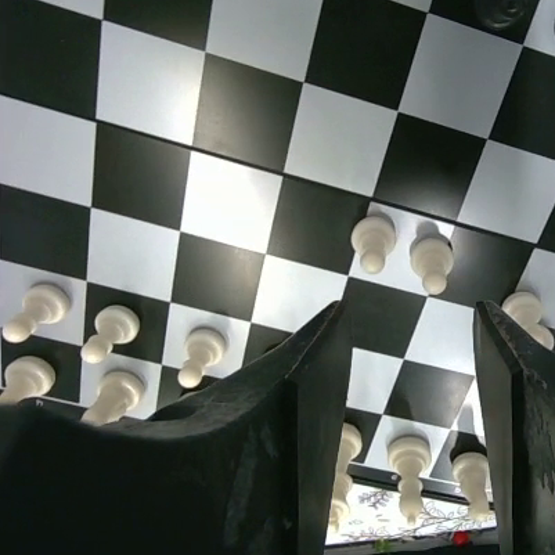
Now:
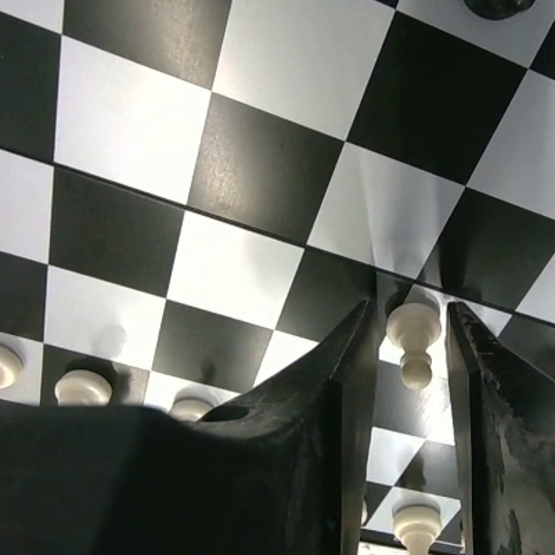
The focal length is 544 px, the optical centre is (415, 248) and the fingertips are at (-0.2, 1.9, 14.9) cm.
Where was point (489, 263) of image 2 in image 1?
[428, 179]
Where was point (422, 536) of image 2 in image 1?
[414, 461]
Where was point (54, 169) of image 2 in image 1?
[96, 125]
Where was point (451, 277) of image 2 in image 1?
[400, 194]
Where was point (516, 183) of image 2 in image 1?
[437, 107]
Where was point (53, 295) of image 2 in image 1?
[94, 235]
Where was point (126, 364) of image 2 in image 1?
[151, 297]
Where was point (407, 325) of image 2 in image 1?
[367, 233]
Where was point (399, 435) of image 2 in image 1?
[380, 356]
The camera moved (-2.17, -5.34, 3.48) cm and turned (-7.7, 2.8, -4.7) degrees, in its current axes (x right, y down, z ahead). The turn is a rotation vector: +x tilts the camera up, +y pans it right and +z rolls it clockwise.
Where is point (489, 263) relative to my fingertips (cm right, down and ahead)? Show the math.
Match in image 1: (428, 179)
Lens distortion: small
With the camera's turn undone = (428, 179) rotated by (7.7, -2.8, 4.7) degrees = (410, 103)
Parallax in y = 103 - 263 = -160 px
Pixels from centre = 103 - 248 = -145 px
Depth = (focal length * move down - pixels from centre * move ahead) / parallax = (544 * (-5.34) - (-145) * 3.48) / (-160) = (-2904.96 - (-504.6)) / (-160) = -2400.36 / (-160) = 15.0 cm
Right of the camera = (x - centre x) * depth / focal length = (489 - 415) * 15.0 / 544 = 2.0 cm
Down from the camera = (y - centre y) * depth / focal length = (263 - 248) * 15.0 / 544 = 0.4 cm
Offset = (right, down, depth) - fingertips = (2.0, 0.4, 15.0) - (-0.2, 1.9, 14.9) = (2.2, -1.5, 0.1) cm
If I closed now, would that point be between the fingertips? maybe
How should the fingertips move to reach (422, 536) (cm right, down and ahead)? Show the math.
Match in image 1: (414, 461)
Lens distortion: small
With the camera's turn undone = (414, 461) rotated by (7.7, -2.8, 4.7) degrees = (374, 379)
Parallax in y = 379 - 536 = -157 px
Pixels from centre = 379 - 248 = 131 px
Depth = (focal length * move down - pixels from centre * move ahead) / parallax = (544 * (-5.34) - 131 * 3.48) / (-157) = (-2904.96 - 455.88) / (-157) = -3360.84 / (-157) = 21.4 cm
Right of the camera ≈ 0.3 cm
Down from the camera ≈ 11.5 cm
Offset = (right, down, depth) - fingertips = (0.3, 11.5, 21.4) - (-0.2, 1.9, 14.9) = (0.5, 9.6, 6.5) cm
If I closed now, would that point be between the fingertips? no
